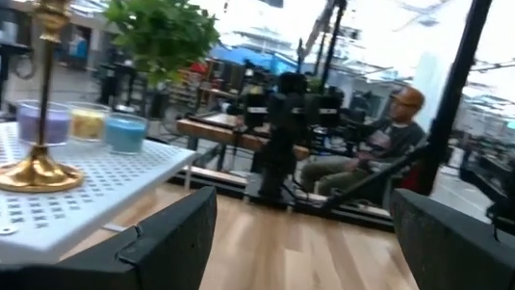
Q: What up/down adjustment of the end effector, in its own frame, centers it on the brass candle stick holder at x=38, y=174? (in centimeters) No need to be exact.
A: 5 cm down
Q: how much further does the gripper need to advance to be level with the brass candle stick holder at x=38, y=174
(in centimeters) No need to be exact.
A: 14 cm
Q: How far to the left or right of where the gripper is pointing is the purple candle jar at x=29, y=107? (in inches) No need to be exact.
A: 12 in left
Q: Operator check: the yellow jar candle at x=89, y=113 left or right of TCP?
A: left
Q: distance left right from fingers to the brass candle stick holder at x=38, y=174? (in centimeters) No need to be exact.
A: 21 cm left
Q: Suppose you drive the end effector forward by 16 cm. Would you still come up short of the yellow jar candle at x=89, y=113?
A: yep
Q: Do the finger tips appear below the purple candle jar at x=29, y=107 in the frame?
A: yep
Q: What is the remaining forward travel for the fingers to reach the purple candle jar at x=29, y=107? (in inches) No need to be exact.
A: 10 in
